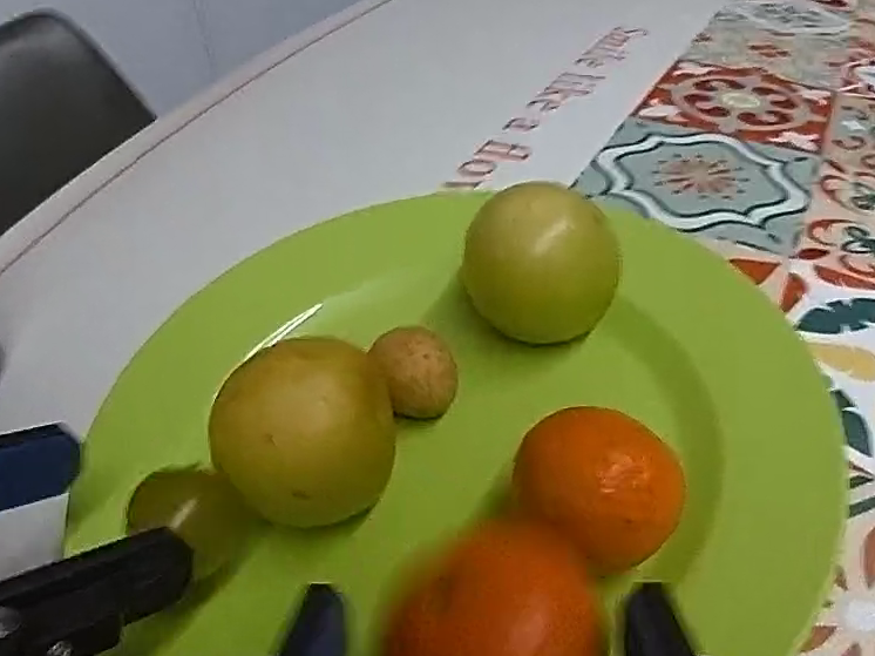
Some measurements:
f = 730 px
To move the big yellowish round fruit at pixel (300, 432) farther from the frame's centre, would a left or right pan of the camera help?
right
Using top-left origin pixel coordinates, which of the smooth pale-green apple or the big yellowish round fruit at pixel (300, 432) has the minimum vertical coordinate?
the smooth pale-green apple
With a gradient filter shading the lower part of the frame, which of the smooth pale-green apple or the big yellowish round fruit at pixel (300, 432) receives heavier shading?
the big yellowish round fruit
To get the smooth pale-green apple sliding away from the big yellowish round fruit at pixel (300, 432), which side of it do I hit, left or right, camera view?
left
